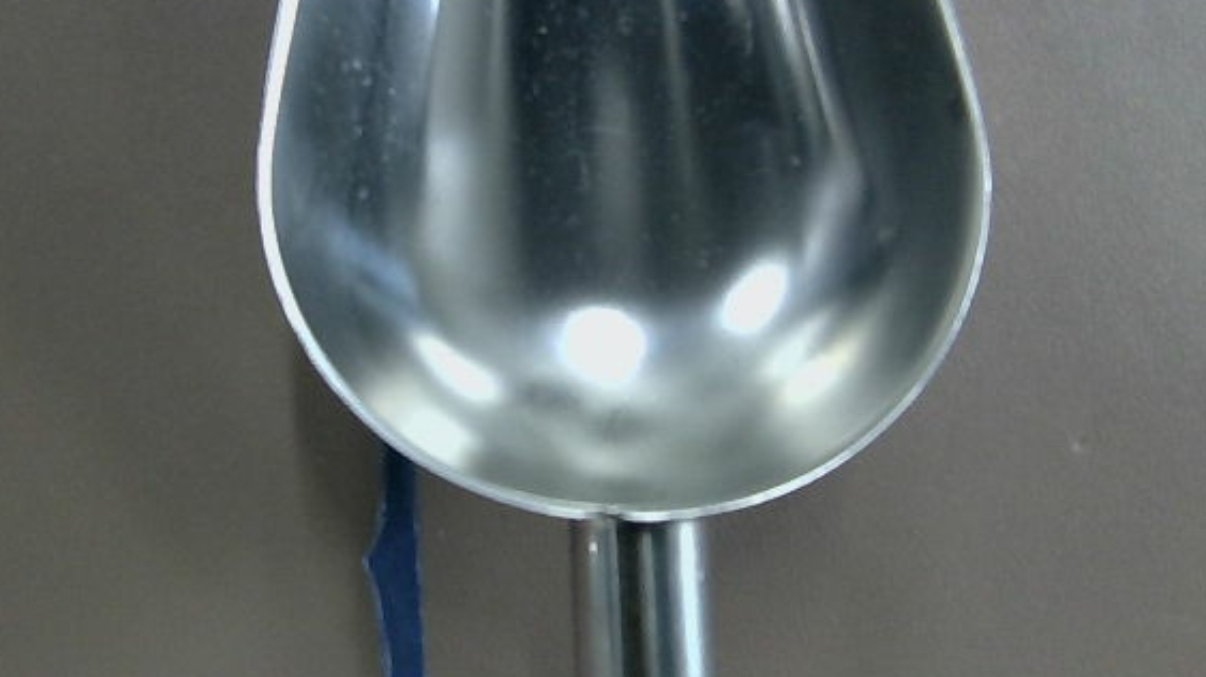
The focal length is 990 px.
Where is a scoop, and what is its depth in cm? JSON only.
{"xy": [626, 174], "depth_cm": 16.5}
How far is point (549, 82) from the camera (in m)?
0.167
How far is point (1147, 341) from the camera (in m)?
0.177
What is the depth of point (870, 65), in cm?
16.6
